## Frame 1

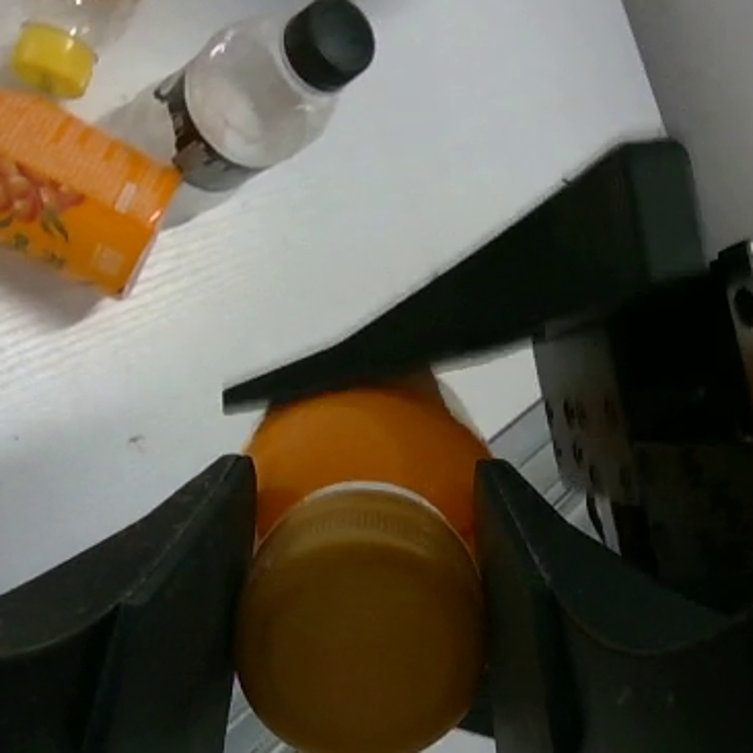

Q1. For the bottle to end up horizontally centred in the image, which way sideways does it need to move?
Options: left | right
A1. right

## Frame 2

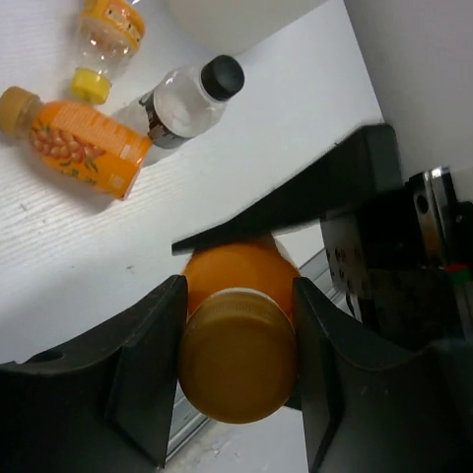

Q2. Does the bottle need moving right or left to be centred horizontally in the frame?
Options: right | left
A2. right

